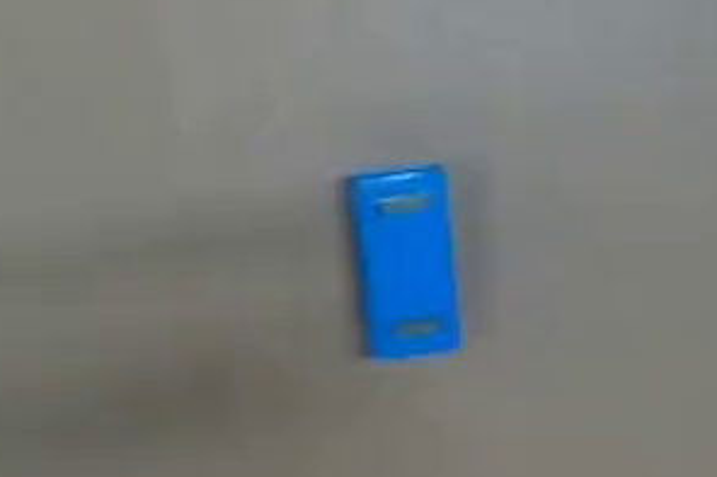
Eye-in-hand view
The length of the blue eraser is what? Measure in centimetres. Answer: approx. 10.5 centimeters
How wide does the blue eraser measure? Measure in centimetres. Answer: approx. 5.3 centimeters
